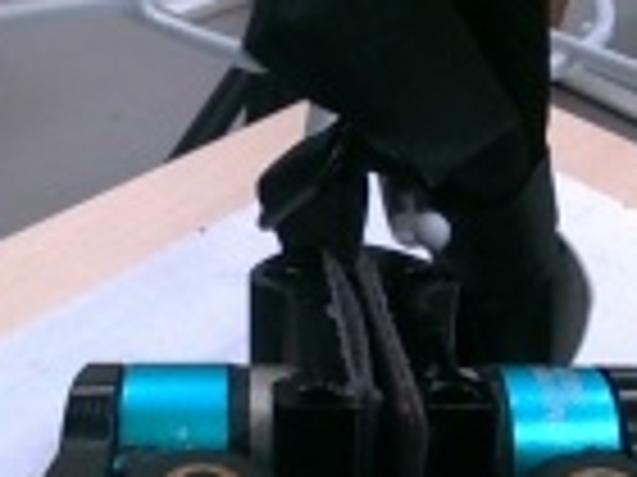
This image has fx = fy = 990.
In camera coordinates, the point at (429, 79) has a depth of 11.5 centimetres.
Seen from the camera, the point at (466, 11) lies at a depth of 11.4 centimetres.
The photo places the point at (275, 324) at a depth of 11.8 centimetres.
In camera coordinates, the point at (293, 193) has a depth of 13.6 centimetres.
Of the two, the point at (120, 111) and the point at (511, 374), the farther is the point at (120, 111).
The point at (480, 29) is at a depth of 11.5 centimetres.
